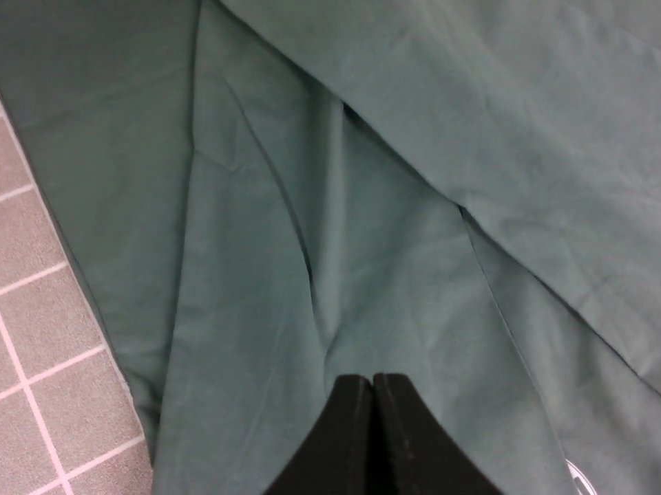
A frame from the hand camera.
Prompt: In this picture, how far from the camera is the spot at pixel 48,325, in millimeters?
Response: 321

Prompt: Quick one: depth of the spot at pixel 110,253, in millimeters?
Response: 332

Prompt: Does the spot at pixel 563,167 appear closer to the camera than the spot at pixel 47,456 in this picture? Answer yes or no.
Response: no

Prompt: how about the spot at pixel 148,117, is it farther than 800 millimeters from the camera
Answer yes or no.
Response: no

Prompt: Check whether the distance from the camera to the spot at pixel 498,179 exceeds 200 millimeters. Answer yes or no.
Response: yes

Prompt: How far is the spot at pixel 503,89 from me, looking through this camera, in millimeters?
Response: 381

